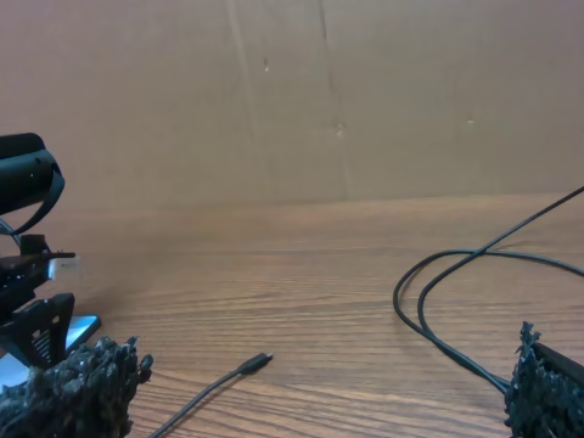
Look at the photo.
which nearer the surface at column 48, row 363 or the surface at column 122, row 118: The surface at column 48, row 363.
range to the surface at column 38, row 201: 15.8 inches.
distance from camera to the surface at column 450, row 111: 21.4 inches.
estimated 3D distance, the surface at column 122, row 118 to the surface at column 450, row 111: 22.4 inches.
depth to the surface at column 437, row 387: 11.6 inches.
